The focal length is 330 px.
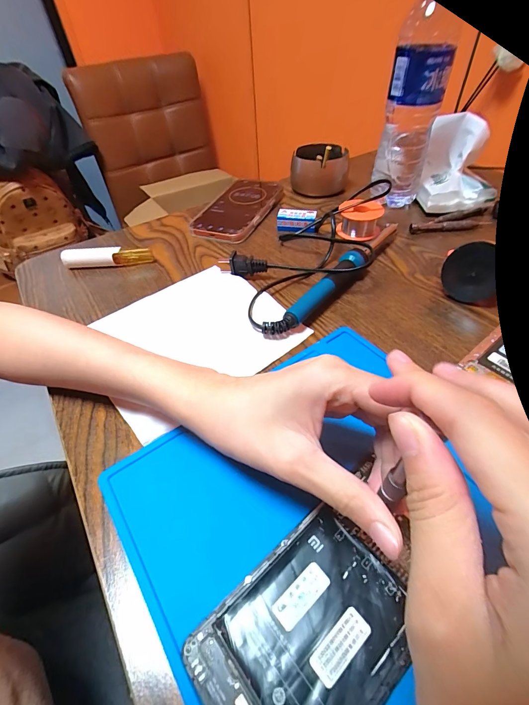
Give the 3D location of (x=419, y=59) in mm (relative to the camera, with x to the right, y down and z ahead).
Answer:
(163, -308, 348)

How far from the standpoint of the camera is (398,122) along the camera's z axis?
0.396 meters

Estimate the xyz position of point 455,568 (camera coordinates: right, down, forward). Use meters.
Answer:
(0.050, 0.056, 0.086)

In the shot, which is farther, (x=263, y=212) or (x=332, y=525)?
(x=263, y=212)

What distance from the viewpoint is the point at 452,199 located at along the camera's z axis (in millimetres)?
426

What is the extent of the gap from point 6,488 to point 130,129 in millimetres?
1073

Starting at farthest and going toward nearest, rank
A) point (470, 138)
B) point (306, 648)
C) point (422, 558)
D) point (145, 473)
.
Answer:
point (470, 138), point (145, 473), point (306, 648), point (422, 558)

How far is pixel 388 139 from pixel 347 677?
504 millimetres

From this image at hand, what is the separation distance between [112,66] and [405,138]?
0.942 metres

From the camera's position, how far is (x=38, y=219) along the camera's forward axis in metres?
0.823

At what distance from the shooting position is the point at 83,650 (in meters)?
0.345

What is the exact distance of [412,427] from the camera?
0.106 metres

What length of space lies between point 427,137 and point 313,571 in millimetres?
487

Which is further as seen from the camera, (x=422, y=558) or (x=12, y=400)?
(x=12, y=400)

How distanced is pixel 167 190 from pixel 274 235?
75.3cm

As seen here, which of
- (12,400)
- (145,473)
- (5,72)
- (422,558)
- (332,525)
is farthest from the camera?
(12,400)

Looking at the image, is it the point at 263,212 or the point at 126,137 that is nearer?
the point at 263,212

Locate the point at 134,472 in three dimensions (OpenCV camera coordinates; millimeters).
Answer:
(-86, 80, 220)

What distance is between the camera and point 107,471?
0.218 m

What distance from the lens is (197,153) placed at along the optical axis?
1.176 m

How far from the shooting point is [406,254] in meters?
0.384

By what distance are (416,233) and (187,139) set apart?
102.3 centimetres

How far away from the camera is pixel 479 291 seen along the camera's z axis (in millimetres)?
315
